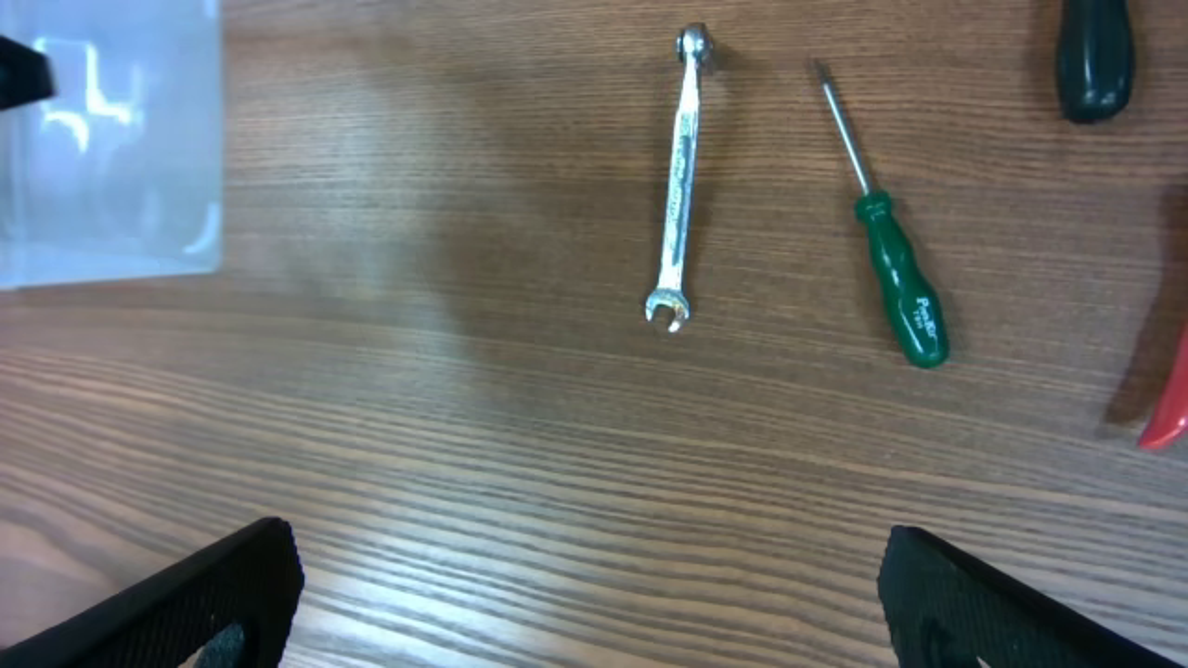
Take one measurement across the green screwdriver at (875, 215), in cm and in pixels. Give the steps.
Physical size ≈ 14.0 cm
Endpoints: (814, 61), (936, 366)
Apparent size = √((936 − 814)² + (366 − 61)²) = 328 px
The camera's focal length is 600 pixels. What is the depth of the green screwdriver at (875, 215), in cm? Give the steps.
Distance = focal length × physical size / apparent size = 600 × 14.0 / 328 = 25.6 cm
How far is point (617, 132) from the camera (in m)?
0.29
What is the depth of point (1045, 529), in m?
0.23
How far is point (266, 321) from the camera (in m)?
0.35
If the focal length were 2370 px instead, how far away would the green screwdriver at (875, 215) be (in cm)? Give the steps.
Distance = focal length × physical size / apparent size = 2370 × 14.0 / 328 = 101.2 cm
